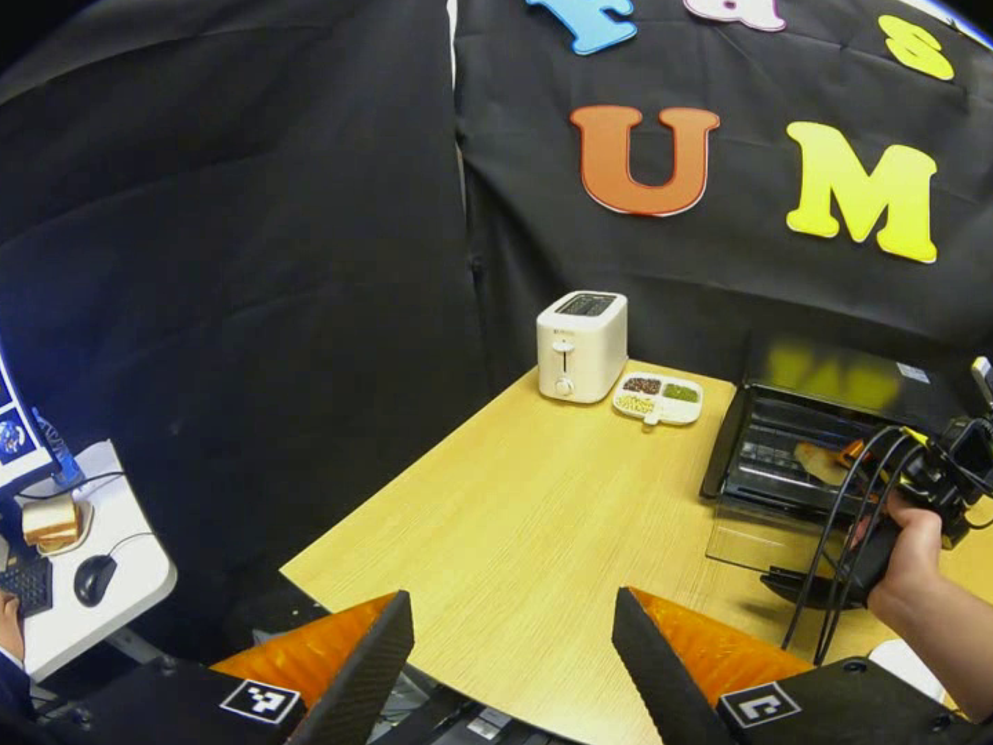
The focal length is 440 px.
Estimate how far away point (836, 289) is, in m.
0.754
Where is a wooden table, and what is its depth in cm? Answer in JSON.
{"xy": [505, 515], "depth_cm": 52.9}
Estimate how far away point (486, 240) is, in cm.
101.8
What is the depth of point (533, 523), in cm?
51.9
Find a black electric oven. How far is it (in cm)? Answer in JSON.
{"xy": [833, 384], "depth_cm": 44.1}
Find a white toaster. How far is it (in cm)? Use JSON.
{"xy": [581, 344], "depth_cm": 70.8}
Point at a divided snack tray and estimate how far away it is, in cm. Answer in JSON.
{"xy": [658, 396], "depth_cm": 77.7}
